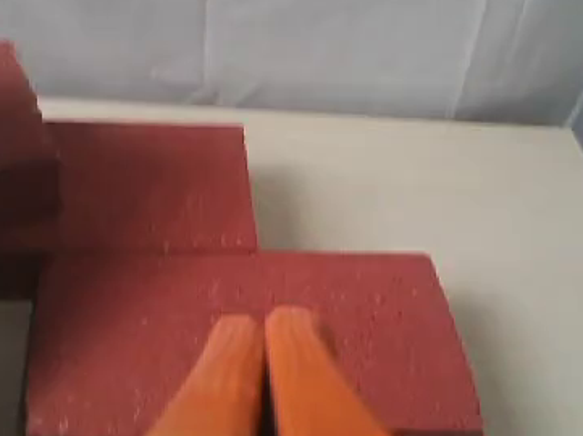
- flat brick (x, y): (388, 325)
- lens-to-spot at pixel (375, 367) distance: 434 mm
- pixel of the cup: cup not visible
